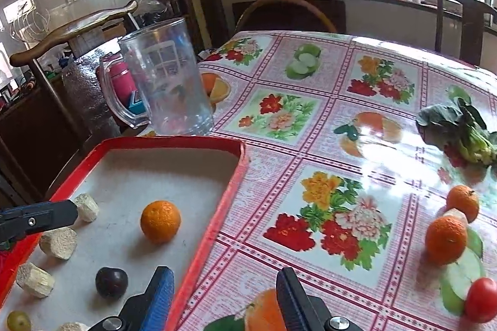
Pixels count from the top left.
If the yellow-green grape at 17,321 were stacked directly on top of the tangerine at 160,220, which way would the yellow-green grape at 17,321 have to shift sideways in the image: right or left? Answer: right
Which direction would be a mistaken instruction for sliding from the yellow-green grape at 17,321 over to the tangerine at 160,220 in this image, left or right? Answer: left
Viewing this photo on a small screen that starts at the top and scrolls down, which of the yellow-green grape at 17,321 or the tangerine at 160,220 comes into view first? Answer: the tangerine
